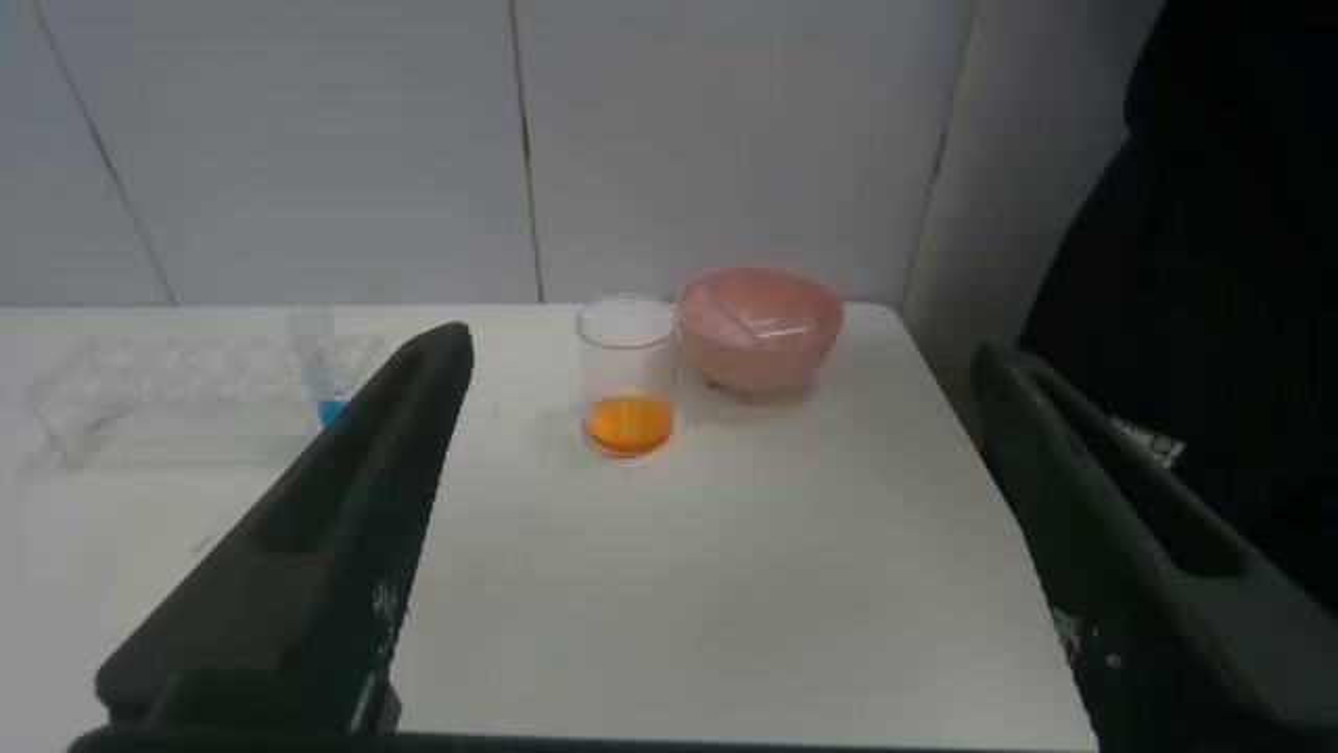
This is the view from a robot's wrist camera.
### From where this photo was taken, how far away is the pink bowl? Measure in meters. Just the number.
0.664

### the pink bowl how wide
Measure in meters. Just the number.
0.140

